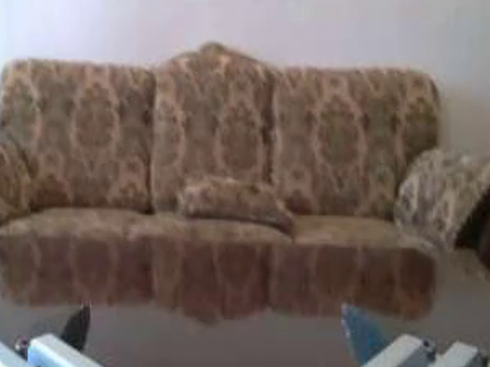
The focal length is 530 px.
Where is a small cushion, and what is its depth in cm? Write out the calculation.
Pixel: (208, 198)
Edges: (180, 192), (288, 211)
Span in pixels = √((288 - 180)² + (211 - 192)²) = 110 px
Real span ≈ 40.4 cm
Depth = focal length × real span / span in pixels = 530 × 40.4 / 110 = 194.7 cm
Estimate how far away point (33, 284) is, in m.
1.020
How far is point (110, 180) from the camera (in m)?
2.392
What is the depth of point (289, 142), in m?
2.394
